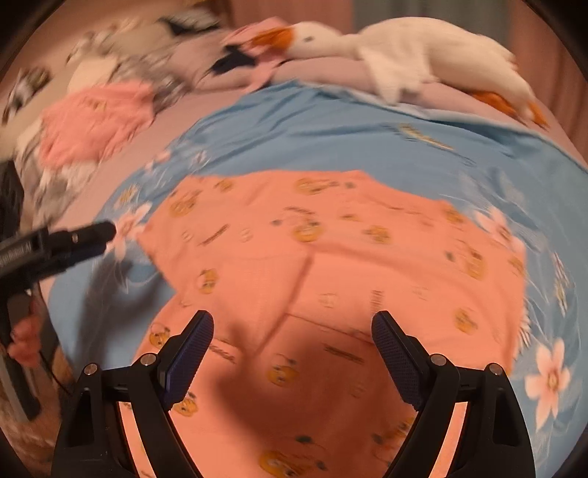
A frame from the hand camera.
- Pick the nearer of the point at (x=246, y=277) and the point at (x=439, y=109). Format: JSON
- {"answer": "point at (x=246, y=277)"}
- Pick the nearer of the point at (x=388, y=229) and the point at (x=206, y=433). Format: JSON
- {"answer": "point at (x=206, y=433)"}
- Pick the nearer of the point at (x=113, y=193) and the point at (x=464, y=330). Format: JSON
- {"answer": "point at (x=464, y=330)"}
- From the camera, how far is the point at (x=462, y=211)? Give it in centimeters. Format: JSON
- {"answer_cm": 22.2}
